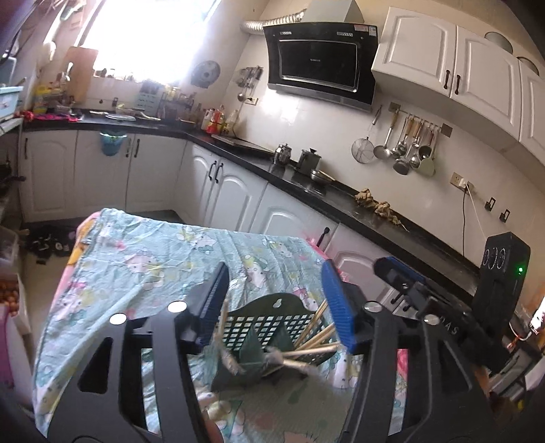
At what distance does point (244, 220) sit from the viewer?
110.9cm

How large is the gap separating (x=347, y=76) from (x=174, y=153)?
50.67 inches

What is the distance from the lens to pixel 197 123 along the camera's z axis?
176.1 cm

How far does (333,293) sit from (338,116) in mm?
1447

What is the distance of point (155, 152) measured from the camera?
123.8cm

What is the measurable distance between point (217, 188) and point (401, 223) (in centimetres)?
110.5

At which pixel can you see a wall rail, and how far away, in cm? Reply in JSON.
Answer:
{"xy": [420, 119], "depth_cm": 94.2}

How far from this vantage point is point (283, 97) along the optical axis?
1.52 metres

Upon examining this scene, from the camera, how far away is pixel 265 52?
1.58 metres

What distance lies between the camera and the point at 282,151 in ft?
4.21

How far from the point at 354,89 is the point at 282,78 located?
1.982ft

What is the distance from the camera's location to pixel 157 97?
1427 millimetres

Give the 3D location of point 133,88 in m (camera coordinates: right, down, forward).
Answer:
(-1.161, -1.076, 1.227)

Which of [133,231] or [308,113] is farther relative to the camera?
[308,113]

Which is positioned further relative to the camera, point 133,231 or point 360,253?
point 360,253

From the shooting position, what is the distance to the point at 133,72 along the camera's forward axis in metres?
1.16

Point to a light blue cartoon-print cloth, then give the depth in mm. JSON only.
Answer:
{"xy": [153, 258], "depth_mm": 429}

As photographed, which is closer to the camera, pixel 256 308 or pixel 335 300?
pixel 335 300

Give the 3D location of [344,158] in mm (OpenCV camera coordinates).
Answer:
(471, -385, 1283)
